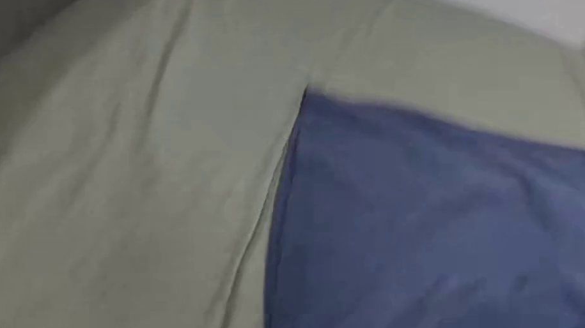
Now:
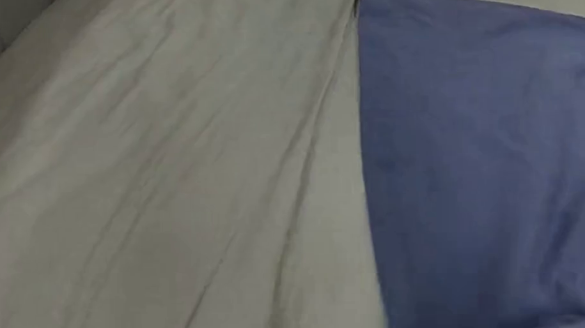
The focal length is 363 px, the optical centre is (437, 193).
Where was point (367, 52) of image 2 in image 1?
[298, 191]
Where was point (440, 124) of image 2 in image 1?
[354, 291]
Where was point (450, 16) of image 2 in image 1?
[393, 144]
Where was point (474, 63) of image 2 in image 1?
[405, 210]
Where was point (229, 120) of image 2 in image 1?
[156, 264]
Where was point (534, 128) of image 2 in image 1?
[452, 294]
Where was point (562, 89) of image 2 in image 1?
[494, 239]
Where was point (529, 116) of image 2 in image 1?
[450, 279]
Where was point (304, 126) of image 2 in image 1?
[223, 284]
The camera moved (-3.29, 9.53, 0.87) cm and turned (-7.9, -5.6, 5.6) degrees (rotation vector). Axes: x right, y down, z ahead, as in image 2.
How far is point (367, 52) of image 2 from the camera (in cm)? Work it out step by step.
Match in image 1: (298, 191)
Lens distortion: too large to triangulate
Depth ~ 31.3 cm
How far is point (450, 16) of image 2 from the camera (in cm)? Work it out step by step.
Match in image 1: (393, 144)
Lens distortion: too large to triangulate
Depth ~ 38.3 cm
